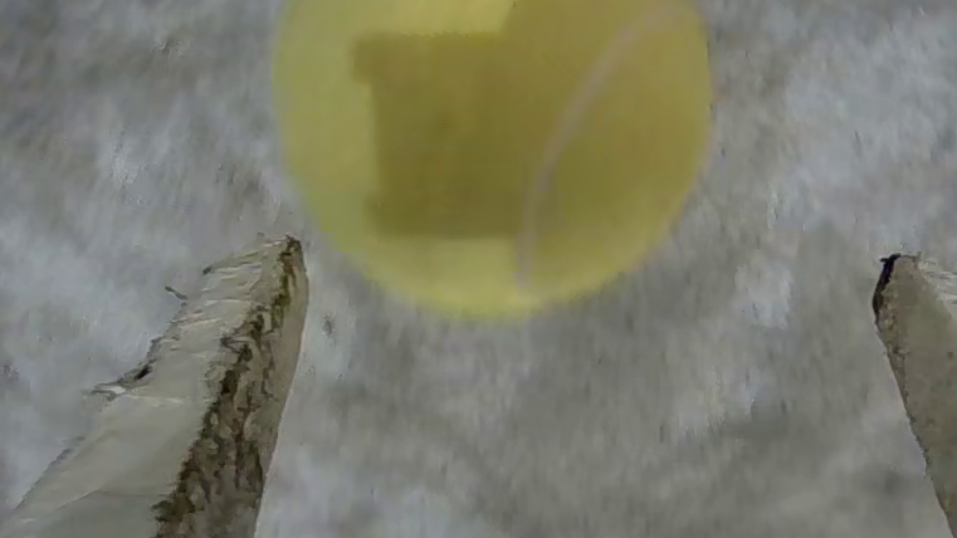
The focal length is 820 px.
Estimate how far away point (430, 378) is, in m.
0.20
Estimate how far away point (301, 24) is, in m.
0.11
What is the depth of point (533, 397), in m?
0.21
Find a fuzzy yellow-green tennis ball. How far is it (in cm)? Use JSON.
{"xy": [492, 91], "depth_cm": 10.2}
